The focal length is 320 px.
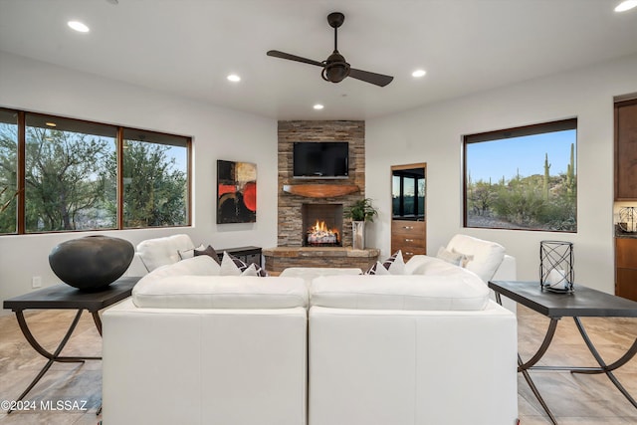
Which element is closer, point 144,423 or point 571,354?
point 144,423

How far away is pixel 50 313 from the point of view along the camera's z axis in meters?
3.49

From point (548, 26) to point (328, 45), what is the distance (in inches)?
78.4

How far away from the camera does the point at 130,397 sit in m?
1.44

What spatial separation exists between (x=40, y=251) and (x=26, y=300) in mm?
2445

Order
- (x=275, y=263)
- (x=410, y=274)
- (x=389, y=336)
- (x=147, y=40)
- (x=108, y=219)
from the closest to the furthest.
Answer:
(x=389, y=336) → (x=410, y=274) → (x=147, y=40) → (x=108, y=219) → (x=275, y=263)

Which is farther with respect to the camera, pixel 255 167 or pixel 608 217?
pixel 255 167

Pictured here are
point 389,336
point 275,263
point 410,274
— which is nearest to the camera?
point 389,336

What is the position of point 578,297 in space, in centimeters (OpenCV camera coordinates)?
(147, 48, 180)

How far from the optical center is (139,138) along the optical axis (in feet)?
14.7

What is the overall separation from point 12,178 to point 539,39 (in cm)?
566

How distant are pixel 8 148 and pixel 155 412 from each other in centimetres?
371

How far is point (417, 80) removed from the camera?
13.3 feet

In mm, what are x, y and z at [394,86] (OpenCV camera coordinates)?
(1015, -1685, 4242)

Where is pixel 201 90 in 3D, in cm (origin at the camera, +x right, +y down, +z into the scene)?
(-162, -170, 441)

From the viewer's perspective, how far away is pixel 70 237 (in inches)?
149

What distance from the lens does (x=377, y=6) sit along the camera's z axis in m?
2.57

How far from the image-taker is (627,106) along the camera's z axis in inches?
138

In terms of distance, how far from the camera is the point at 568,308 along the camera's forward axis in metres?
1.60

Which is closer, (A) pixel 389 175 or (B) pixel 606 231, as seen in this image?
(B) pixel 606 231

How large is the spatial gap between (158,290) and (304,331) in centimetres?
72

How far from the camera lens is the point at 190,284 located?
1.54 m

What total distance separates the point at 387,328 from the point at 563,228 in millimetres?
3752
